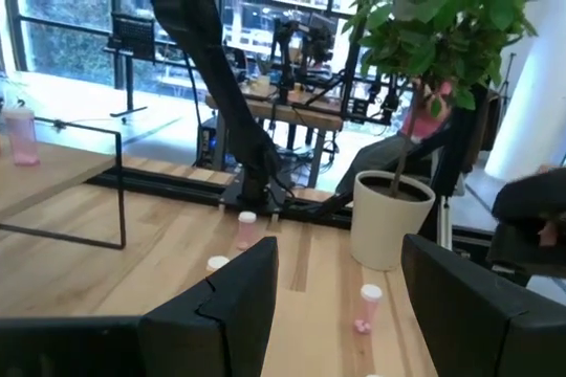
To line the gripper up with the white cap @ x=371, y=291, it needs to move seven centimetres to the right.
As far as I can tell, the plant pot @ x=387, y=218 is fifty-three centimetres from the camera.
The plant pot @ x=387, y=218 lies to the gripper's right.
To aim directly at the white cap @ x=371, y=291, the end effector must shift, in its own camera frame, down.
